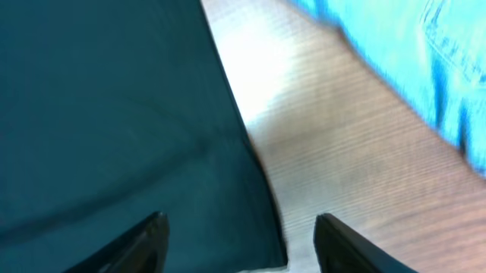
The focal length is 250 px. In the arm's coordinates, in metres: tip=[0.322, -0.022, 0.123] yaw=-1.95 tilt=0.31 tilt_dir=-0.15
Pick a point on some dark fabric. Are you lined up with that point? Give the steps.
Dark fabric: pixel (125, 146)
Spot straight below the gripper: (251, 157)
Error right in the picture ≈ -0.118 m
Error up in the picture ≈ 0.007 m
Picture right, in the arm's axes = (cos(yaw), sin(yaw)) = (cos(-1.95), sin(-1.95)) = (-0.370, -0.929)
Picture up, in the arm's axes = (-sin(yaw), cos(yaw)) = (0.929, -0.370)
Move = error right × picture right + error up × picture up = -0.118 × (-0.370, -0.929) + 0.007 × (0.929, -0.370) = (0.050, 0.107) m
Goal = tip + move = (0.322, -0.022) + (0.050, 0.107) = (0.372, 0.085) m
Length of the move = √(0.050² + 0.107²) = 0.118 m
Lined up (within 0.02 m)? 0.118 ≥ 0.02, so no
